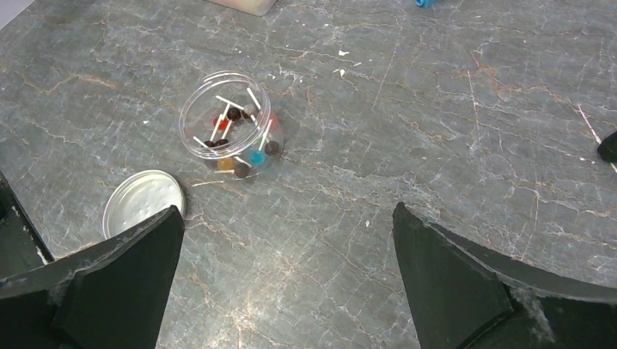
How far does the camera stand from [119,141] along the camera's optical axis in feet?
1.31

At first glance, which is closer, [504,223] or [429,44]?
[504,223]

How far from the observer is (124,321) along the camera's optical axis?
0.312ft

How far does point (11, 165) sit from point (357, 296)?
42.8cm

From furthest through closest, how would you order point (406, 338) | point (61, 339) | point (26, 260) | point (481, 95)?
point (26, 260)
point (481, 95)
point (406, 338)
point (61, 339)

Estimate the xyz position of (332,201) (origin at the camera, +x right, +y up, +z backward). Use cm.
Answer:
(2.0, -2.3, -32.0)

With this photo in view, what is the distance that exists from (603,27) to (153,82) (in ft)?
1.48

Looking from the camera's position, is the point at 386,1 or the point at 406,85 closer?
the point at 406,85

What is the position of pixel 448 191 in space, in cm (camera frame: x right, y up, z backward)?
(11.1, -1.3, -30.3)

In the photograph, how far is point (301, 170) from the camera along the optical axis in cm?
33.8

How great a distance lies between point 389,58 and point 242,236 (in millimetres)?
223

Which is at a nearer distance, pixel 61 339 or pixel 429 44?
pixel 61 339

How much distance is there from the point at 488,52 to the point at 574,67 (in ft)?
0.23

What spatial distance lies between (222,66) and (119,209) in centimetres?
18.9

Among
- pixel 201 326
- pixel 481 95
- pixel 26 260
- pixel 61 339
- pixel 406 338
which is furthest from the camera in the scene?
pixel 26 260

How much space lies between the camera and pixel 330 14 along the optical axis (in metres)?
0.41

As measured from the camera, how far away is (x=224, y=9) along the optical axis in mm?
452

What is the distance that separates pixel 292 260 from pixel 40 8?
574mm

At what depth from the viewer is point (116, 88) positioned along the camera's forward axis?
1.431 feet

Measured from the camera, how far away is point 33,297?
0.06 m

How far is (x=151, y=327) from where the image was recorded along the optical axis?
0.11 meters

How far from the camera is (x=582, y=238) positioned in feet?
0.88

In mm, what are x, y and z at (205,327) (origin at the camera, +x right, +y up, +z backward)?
(-84, -124, -297)
